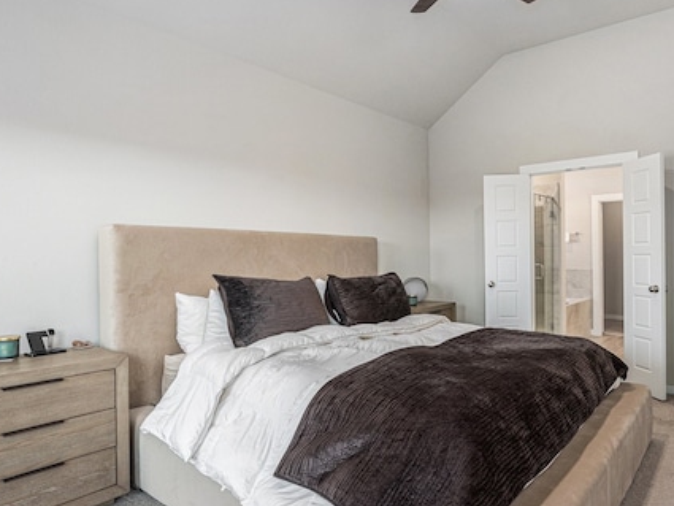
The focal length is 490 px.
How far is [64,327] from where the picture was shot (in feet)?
9.37

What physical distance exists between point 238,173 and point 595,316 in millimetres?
5744

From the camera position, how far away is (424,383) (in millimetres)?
1875

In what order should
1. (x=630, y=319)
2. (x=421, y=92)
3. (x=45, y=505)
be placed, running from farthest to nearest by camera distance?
(x=421, y=92), (x=630, y=319), (x=45, y=505)

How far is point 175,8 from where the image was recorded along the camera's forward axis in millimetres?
3142

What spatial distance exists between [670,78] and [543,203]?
1824 mm

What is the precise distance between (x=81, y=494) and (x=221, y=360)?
900 mm

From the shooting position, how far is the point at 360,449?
5.24 ft

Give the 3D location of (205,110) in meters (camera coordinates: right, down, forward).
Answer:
(-0.90, -0.99, 3.51)

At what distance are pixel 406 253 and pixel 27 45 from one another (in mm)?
3653

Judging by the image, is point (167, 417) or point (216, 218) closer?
point (167, 417)

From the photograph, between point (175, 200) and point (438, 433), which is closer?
point (438, 433)

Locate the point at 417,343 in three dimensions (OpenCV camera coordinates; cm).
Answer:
(47, 51, 277)

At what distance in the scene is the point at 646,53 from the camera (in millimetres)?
4071

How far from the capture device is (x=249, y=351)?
239 centimetres

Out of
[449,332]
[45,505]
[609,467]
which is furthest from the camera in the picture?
[449,332]

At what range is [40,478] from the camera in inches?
90.7

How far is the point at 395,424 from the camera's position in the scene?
1611 mm

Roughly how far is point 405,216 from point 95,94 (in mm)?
3189

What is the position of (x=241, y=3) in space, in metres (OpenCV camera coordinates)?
(-0.61, -1.62, 3.27)

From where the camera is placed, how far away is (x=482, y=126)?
16.9 feet

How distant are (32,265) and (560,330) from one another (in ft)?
17.4

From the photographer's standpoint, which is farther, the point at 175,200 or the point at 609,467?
the point at 175,200
